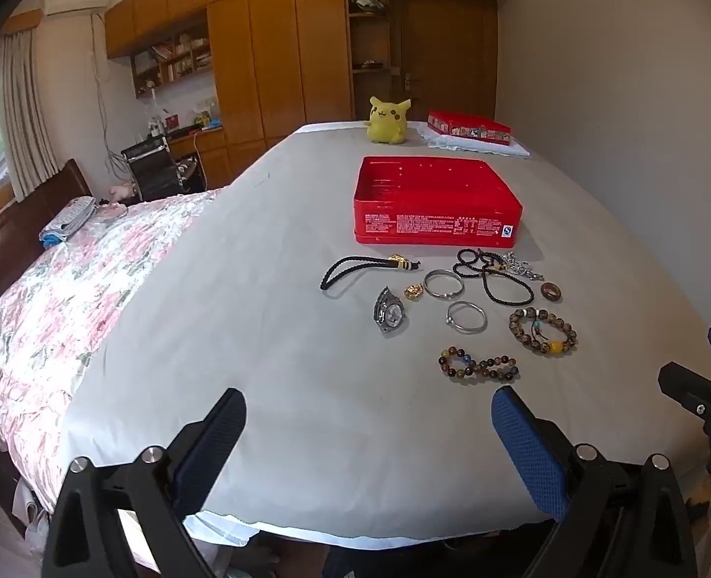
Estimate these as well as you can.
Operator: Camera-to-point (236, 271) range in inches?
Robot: 16.3 inches
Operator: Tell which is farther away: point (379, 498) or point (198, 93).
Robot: point (198, 93)
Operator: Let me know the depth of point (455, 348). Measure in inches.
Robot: 11.0 inches
